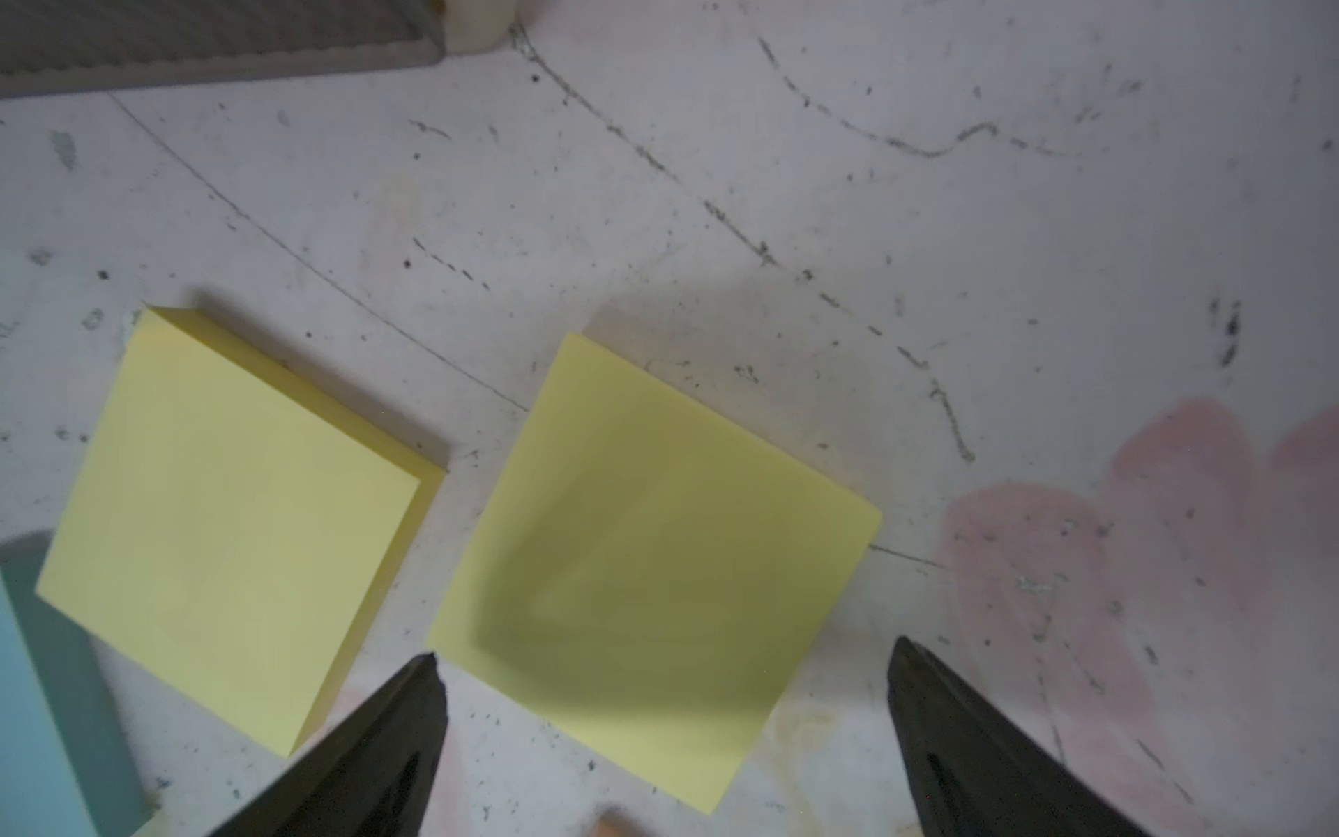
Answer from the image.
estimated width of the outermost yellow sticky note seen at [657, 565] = 7.6 cm
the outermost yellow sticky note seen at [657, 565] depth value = 10.5 cm
